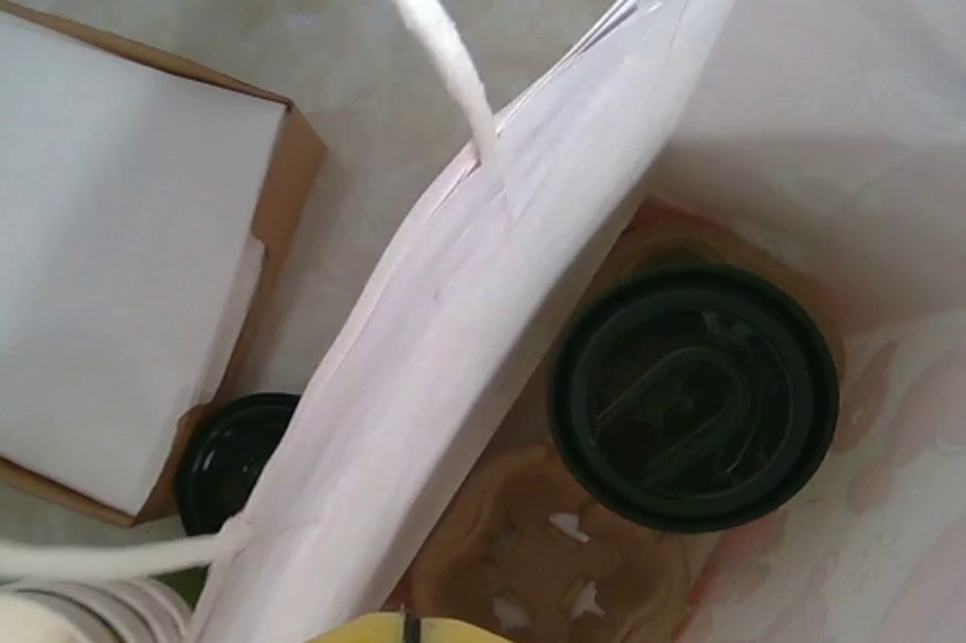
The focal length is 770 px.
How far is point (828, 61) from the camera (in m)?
0.174
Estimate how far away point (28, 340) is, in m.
0.370
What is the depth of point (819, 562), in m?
0.245
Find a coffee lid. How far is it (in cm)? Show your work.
Position in the image: (694, 395)
Opposite edges: (596, 496), (793, 299)
Apparent size = √((793 - 596)² + (496 - 299)²) = 279 px
Actual size ≈ 8.6 cm
Depth = focal length × actual size / apparent size = 770 × 8.6 / 279 = 23.7 cm
